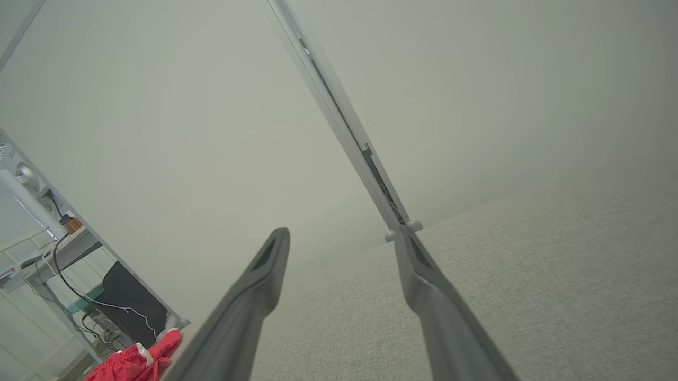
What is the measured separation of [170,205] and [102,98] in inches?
14.59

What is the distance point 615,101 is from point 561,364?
2.241 feet

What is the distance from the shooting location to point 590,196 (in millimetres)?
320

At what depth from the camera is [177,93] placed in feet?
2.359

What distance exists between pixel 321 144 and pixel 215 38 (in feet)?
1.224

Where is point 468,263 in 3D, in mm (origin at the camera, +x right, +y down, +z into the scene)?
(162, 67, 325)

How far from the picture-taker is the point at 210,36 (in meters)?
0.651

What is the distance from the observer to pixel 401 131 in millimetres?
669

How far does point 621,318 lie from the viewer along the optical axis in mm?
191

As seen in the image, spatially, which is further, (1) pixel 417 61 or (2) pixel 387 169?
(2) pixel 387 169

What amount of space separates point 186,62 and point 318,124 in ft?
1.271

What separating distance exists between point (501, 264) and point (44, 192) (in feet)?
5.546

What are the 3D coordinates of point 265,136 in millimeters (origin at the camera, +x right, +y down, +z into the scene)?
(-206, -206, 726)

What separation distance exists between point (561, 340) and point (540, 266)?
88mm

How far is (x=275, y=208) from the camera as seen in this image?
2.645 ft

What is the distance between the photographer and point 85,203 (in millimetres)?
923

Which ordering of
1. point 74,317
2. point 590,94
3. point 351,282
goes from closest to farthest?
point 351,282 < point 590,94 < point 74,317

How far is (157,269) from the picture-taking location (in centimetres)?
98.8

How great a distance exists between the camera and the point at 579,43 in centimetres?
52.7

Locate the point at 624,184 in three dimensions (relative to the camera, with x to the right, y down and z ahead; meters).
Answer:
(0.352, -0.031, 0.306)

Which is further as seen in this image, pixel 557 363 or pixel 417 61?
pixel 417 61

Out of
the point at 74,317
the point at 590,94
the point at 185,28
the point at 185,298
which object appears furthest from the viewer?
the point at 74,317
